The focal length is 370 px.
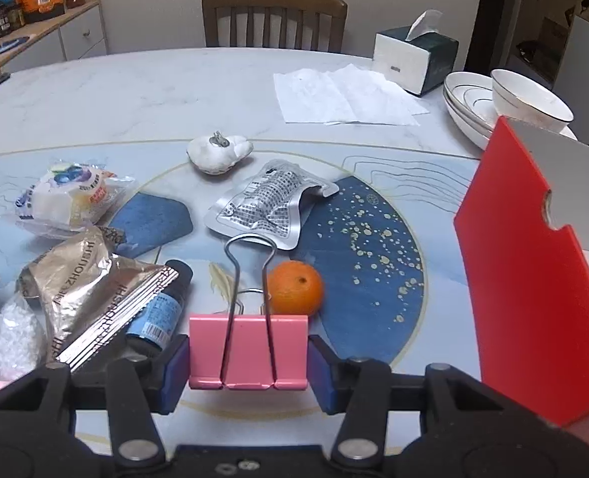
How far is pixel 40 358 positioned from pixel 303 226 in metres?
0.21

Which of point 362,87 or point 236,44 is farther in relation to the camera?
point 236,44

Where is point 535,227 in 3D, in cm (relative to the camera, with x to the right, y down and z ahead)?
(14.1, -0.8, 18.3)

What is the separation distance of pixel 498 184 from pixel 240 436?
0.23 metres

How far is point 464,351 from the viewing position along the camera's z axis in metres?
0.23

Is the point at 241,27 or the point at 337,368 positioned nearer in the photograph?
the point at 337,368

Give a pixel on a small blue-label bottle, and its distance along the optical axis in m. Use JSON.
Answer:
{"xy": [158, 314], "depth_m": 0.198}

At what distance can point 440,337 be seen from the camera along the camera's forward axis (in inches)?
9.14

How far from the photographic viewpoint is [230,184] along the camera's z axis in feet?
1.04

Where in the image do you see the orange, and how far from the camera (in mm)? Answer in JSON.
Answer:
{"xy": [294, 287], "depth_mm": 217}

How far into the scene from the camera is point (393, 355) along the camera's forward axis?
0.22 m

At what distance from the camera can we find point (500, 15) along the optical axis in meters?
2.30

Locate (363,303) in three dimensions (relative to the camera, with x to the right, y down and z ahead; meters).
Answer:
(0.047, 0.043, 0.246)

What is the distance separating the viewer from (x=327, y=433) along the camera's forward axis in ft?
0.60

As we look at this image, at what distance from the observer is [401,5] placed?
1042 mm

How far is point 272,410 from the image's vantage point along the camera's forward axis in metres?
0.19

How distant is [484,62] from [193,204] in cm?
325.5

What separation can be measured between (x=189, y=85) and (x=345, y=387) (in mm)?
466
